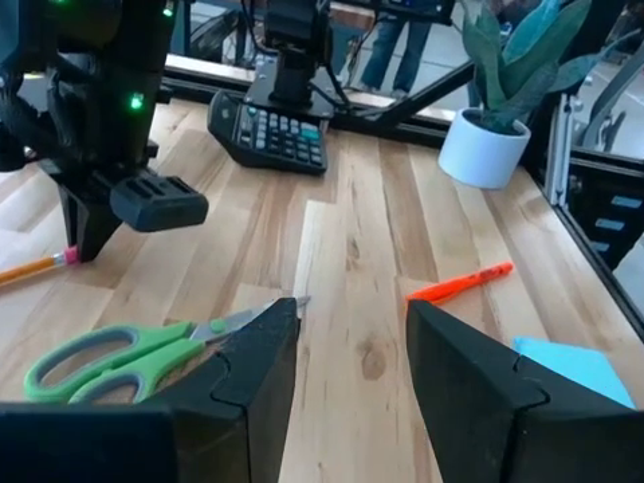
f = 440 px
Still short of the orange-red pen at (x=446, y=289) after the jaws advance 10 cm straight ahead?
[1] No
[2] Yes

[2]

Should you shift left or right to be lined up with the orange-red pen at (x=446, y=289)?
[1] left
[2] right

[2]

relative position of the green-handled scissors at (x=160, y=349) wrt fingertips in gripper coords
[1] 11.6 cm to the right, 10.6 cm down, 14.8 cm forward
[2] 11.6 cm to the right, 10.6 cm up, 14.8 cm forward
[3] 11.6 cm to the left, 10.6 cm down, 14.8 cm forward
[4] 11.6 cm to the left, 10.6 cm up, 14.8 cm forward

[3]

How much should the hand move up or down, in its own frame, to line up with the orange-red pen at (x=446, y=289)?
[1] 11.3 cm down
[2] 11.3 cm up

[1]

